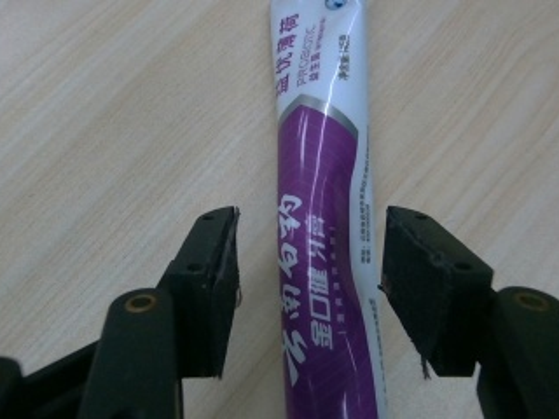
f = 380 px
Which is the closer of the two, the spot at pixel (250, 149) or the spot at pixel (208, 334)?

The spot at pixel (208, 334).

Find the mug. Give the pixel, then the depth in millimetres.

Can't see any mug.

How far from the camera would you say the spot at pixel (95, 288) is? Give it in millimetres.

138 mm.

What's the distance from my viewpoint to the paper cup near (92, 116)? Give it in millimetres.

Paper cup not found.

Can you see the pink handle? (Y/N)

N.

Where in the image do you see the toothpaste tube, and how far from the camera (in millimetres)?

(322, 254), 115 mm

